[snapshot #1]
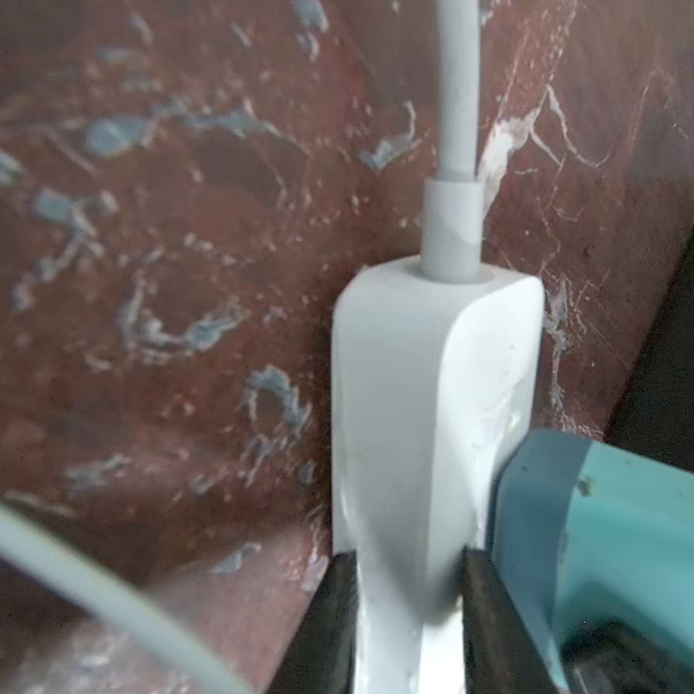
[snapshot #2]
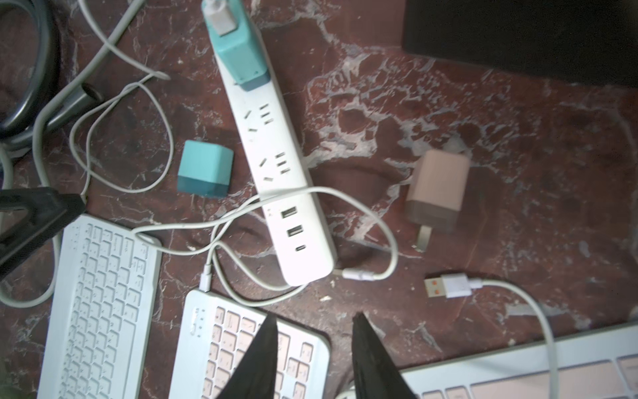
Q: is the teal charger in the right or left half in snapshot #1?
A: right
